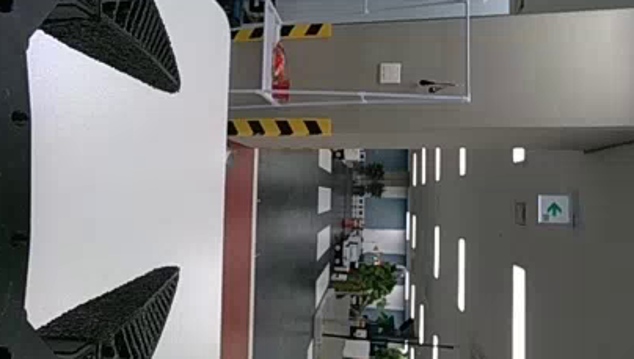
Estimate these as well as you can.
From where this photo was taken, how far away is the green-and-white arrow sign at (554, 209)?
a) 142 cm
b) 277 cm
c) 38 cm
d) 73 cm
b) 277 cm
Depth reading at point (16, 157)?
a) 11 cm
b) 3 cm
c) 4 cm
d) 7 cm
a) 11 cm
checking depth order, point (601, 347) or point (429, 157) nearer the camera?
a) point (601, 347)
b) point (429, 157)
a) point (601, 347)
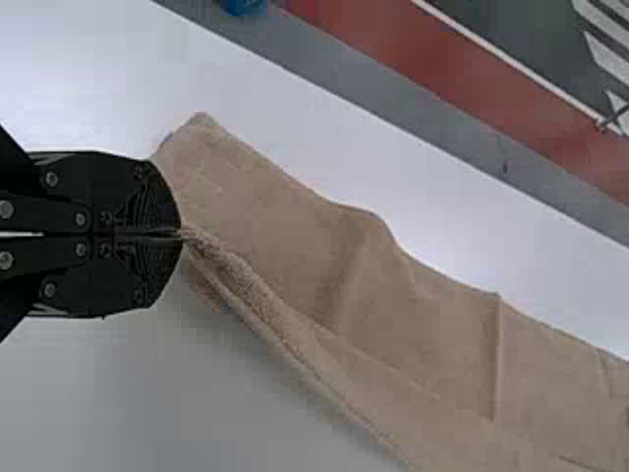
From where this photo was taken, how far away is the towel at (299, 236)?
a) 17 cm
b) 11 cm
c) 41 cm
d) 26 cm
c) 41 cm
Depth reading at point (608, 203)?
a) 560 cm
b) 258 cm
b) 258 cm
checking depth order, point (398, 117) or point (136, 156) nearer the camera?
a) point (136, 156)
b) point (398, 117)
a) point (136, 156)
